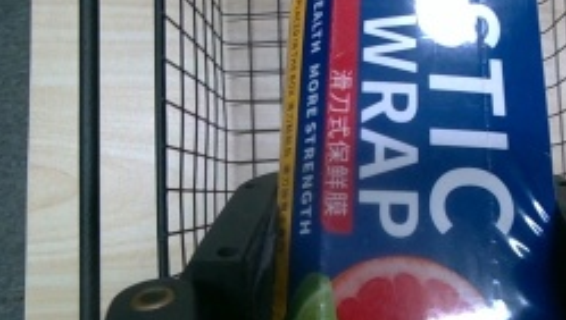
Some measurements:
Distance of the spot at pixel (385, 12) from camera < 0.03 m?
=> No.
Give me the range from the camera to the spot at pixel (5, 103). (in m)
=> 0.922 m.
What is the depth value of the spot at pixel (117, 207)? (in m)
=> 0.225 m.
